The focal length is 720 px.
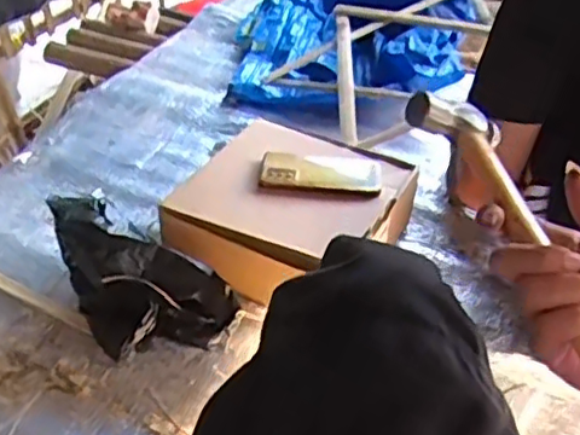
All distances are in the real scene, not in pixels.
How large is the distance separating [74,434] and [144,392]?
0.092 m

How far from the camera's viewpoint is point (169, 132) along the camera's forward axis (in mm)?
1206

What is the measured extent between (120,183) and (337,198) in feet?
1.159

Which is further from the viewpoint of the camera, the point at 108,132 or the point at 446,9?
the point at 446,9

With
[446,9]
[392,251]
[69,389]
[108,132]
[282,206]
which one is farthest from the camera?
[446,9]

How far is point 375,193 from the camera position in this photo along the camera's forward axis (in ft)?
3.123

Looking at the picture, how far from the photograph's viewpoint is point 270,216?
35.11 inches

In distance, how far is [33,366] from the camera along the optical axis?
819 millimetres

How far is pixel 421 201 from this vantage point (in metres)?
1.097

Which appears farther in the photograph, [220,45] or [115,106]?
[220,45]

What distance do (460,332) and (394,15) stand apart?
987 millimetres

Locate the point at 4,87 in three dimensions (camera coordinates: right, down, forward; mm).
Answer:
(-712, -322, 1860)

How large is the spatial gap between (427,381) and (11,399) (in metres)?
0.509

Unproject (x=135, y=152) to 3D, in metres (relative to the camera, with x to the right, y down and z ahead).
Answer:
(-0.240, -0.100, 1.148)

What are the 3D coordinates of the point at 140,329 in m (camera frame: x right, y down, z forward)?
(-0.167, 0.126, 0.813)

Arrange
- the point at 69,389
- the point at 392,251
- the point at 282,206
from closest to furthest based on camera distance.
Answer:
the point at 392,251
the point at 69,389
the point at 282,206

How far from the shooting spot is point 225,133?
3.983ft

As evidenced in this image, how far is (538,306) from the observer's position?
0.381m

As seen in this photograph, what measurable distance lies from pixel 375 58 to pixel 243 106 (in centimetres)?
25.9

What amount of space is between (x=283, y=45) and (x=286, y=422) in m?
1.025

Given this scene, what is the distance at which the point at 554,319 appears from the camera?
1.237 ft

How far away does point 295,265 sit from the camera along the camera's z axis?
83.7cm

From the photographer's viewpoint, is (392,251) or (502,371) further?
(502,371)
